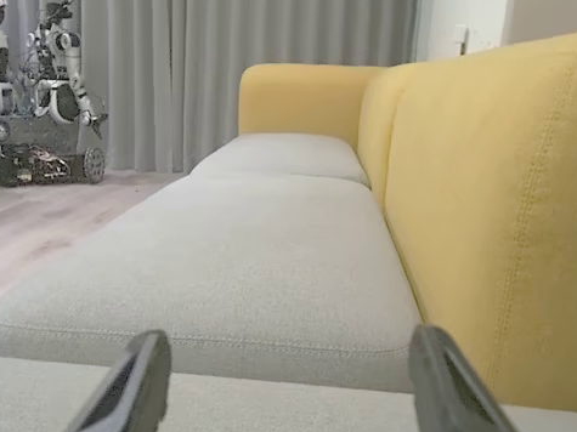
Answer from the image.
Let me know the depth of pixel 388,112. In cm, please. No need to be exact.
About 174 cm
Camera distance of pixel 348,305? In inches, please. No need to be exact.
About 29 in
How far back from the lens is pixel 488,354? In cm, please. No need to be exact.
About 61 cm
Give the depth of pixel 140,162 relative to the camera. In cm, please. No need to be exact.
About 397 cm
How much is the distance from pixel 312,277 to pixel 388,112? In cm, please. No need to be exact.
About 104 cm
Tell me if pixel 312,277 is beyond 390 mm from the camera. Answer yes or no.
Yes
